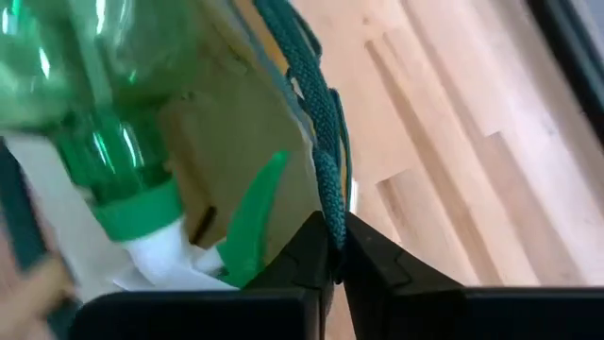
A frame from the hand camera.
Q: Estimate the real-world distance between pixel (531, 44) and pixel (514, 35).
A: About 16 mm.
Q: From this vantage point, how far off is pixel (531, 44)?
A: About 260 mm.
Q: How much distance separates the camera from pixel (371, 216)?
A: About 254 mm.
Q: what is distance of pixel (555, 107) to the camera
A: About 257 mm.
